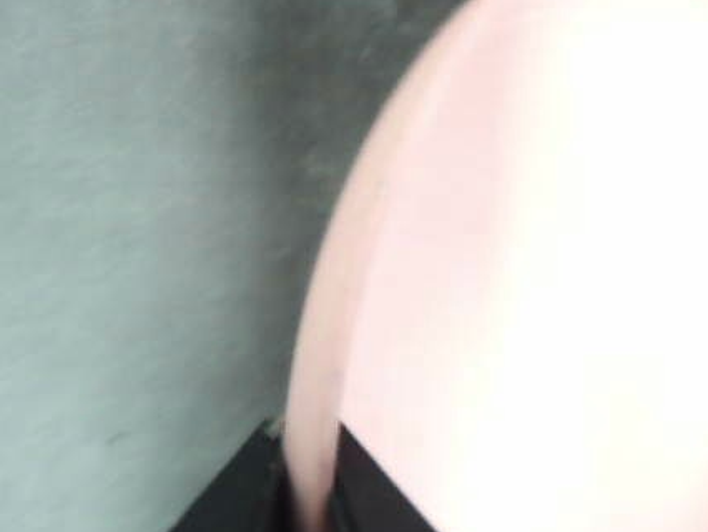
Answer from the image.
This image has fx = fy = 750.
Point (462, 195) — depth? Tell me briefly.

About 15.6 centimeters.

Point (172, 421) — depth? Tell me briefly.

About 32.3 centimeters.

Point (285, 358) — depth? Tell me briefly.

About 32.7 centimeters.

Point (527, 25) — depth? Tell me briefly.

About 16.2 centimeters.

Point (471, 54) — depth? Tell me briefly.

About 15.0 centimeters.

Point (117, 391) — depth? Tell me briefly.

About 32.0 centimeters.

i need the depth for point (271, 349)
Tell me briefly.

I'd estimate 32.7 centimeters.

